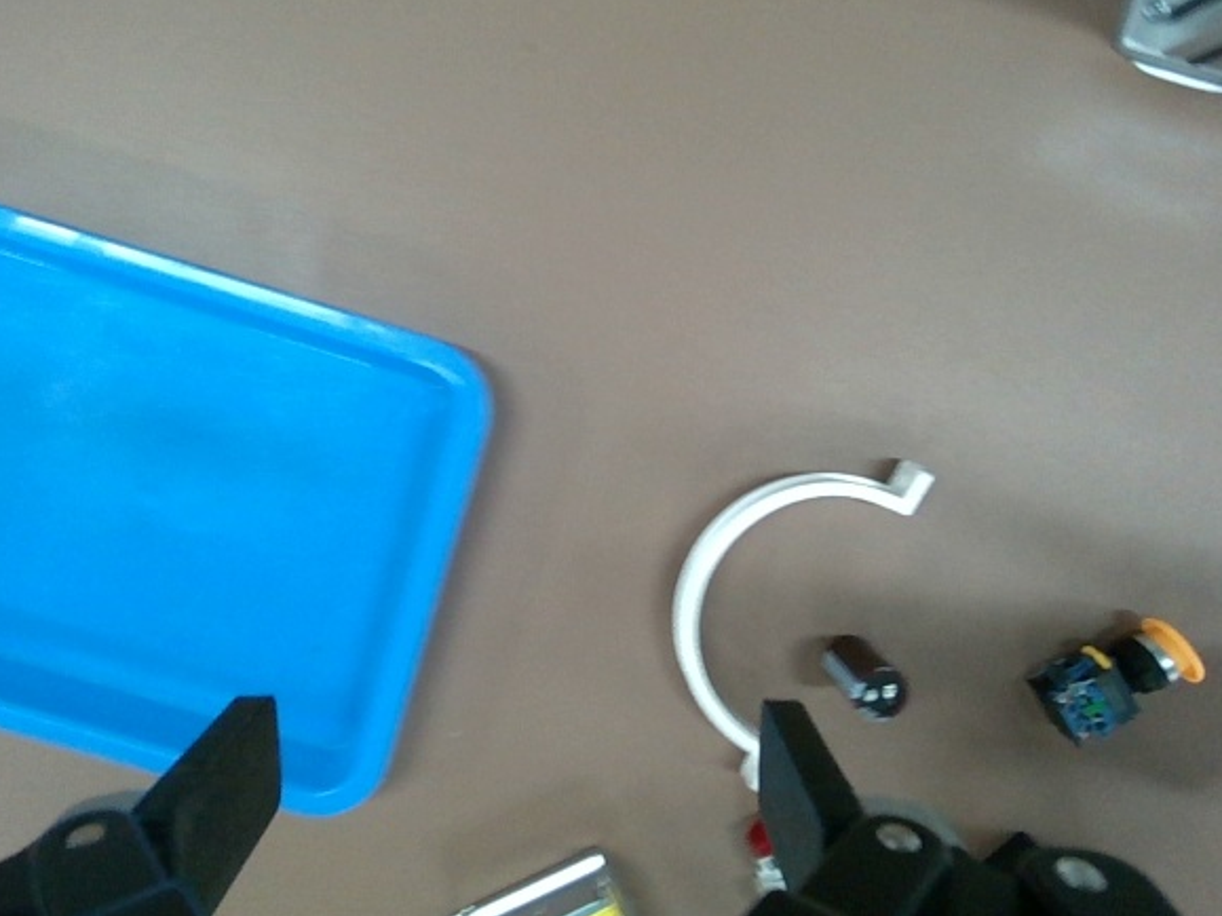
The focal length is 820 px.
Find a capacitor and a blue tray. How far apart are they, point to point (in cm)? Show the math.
Capacitor: at (866, 678), depth ~ 42.0 cm
Blue tray: at (180, 480), depth ~ 44.3 cm
Difference in the image plane ~ 37.8 cm
Depth difference = 44.3 - 42.0 = 2.3 cm
Total distance = sqrt(difference in the image plane**2 + depth difference**2) = sqrt(37.8**2 + 2.3**2) = 37.9 cm
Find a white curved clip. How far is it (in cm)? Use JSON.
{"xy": [904, 490], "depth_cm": 43.3}
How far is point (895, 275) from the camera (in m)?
0.440
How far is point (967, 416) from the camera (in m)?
0.450
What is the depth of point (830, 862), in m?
0.101
